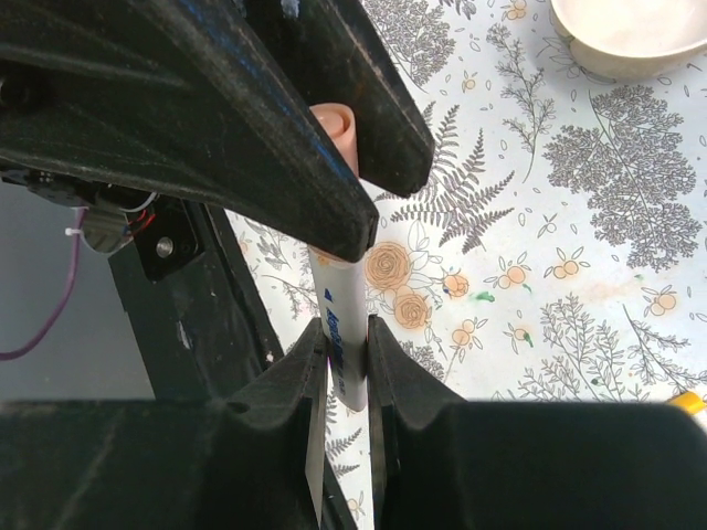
Say the depth of the point at 626,155. Answer in centimeters. Round it. Number only.
30

Say the depth of the point at 188,295. Answer in centimeters. Round it. Number only.
42

Say the depth of the point at 684,152. Answer in centimeters. Round it. Number only.
29

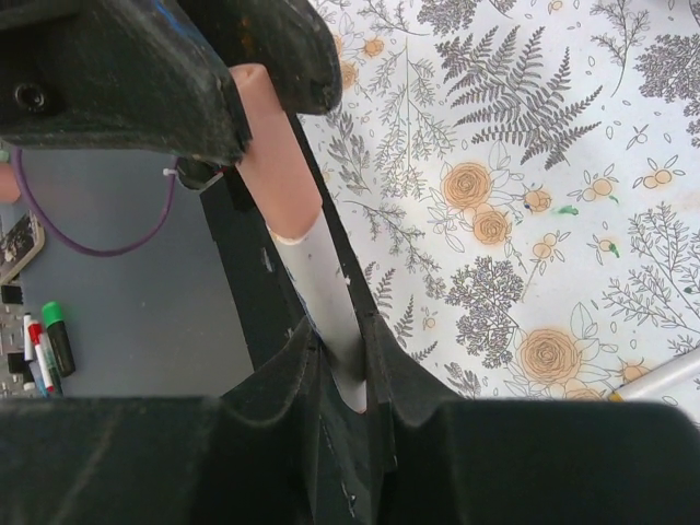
Say the depth of the point at 388,101. Answer in centimeters. Round it. Number only.
40

Say the depth of the point at 291,492. Answer in centimeters. Round it. Number only.
7

Say the depth of the point at 606,86. Answer in centimeters. Round it. Number only.
32

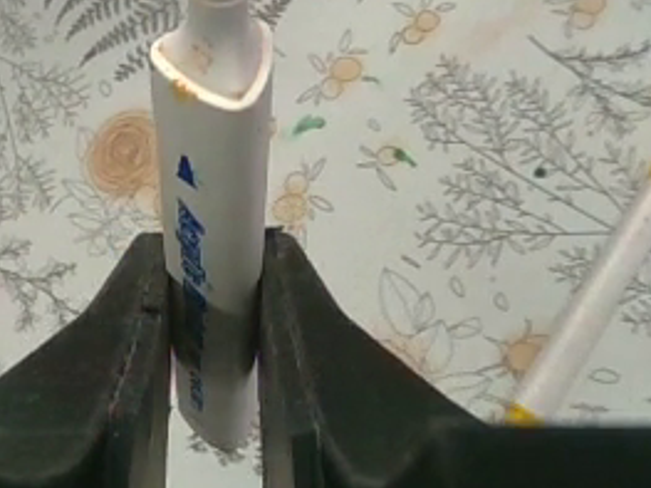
Say the depth of the point at 313,333. Answer in centimeters. Round it. Number only.
10

Say the depth of the point at 577,303. Answer in centimeters. Round it. Number only.
32

Say the depth of the point at 345,68. Answer in centimeters. Round it. Number only.
39

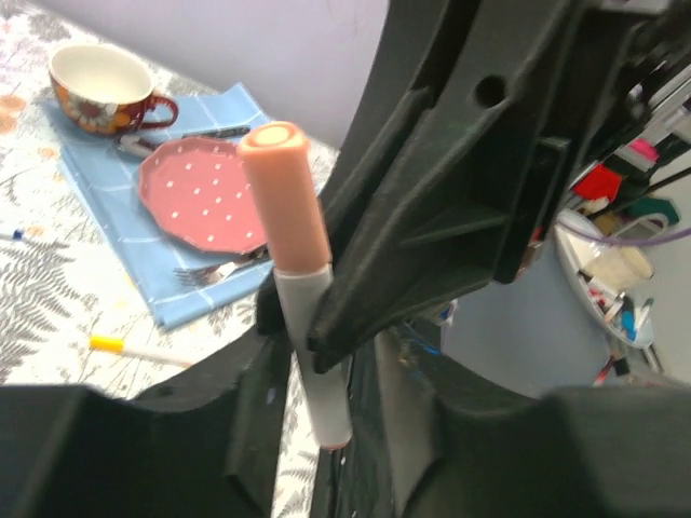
Say the depth of the point at 471,83. Answer in centimeters. Round it. Number only.
11

Say the depth of the point at 321,295. Answer in centimeters. Round it. Number only.
10

Say the depth of the point at 442,30. Answer in centimeters. Round it. Number only.
12

